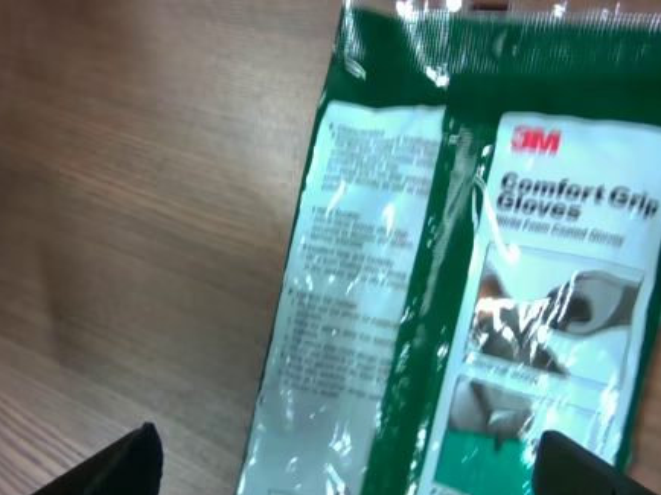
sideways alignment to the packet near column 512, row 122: right 5.9 centimeters
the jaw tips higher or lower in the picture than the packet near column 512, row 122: lower
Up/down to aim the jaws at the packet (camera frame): up
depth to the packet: 17.6 centimeters
